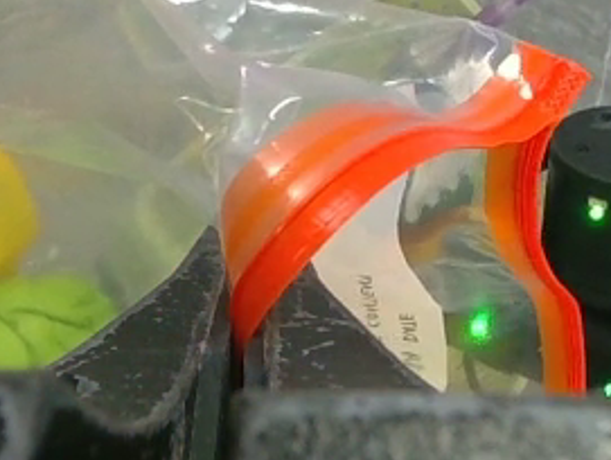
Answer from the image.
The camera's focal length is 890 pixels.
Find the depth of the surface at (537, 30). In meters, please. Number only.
0.734

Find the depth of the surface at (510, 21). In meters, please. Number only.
0.718

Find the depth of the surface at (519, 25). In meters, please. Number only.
0.723

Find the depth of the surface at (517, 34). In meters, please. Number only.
0.715

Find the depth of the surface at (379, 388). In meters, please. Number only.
0.079

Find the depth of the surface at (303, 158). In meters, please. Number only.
0.097

